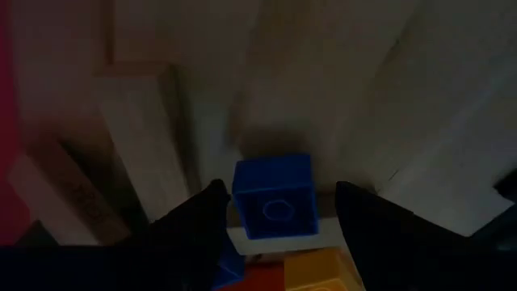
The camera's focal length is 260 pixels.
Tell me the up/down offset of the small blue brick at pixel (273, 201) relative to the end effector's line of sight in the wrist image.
Target offset 0.1 inches down.
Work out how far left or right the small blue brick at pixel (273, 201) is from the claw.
0.2 inches left.
